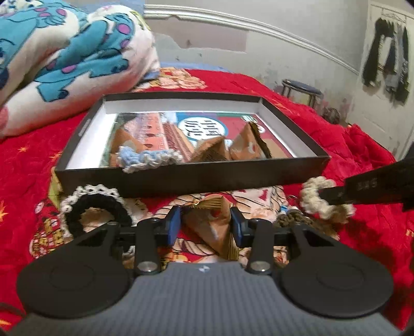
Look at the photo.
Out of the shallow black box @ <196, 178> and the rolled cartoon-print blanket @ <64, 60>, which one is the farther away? rolled cartoon-print blanket
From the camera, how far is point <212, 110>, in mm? 362
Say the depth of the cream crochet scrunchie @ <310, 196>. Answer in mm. 185
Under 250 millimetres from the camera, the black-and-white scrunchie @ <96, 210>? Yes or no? Yes
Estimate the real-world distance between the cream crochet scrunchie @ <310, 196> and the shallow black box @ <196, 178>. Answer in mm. 123
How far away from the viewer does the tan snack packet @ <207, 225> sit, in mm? 134
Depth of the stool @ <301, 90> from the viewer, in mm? 1082
